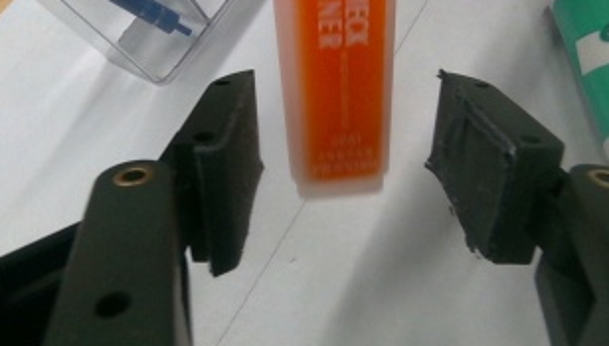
How much distance separates the camera from pixel 604,307 in mm? Roughly is fine. Just the number. -> 60
From the camera, how far is pixel 420,196 in mm? Roughly is fine. Just the number. -> 154
How far does the camera sit from pixel 311,319 in mm? Roughly is fine. Just the number. -> 151
What distance is pixel 443,153 from the camera at in mm? Roughly is fine. Just the number. -> 112
Need the closer of pixel 117,84 and pixel 451,275 to the camera. -> pixel 451,275
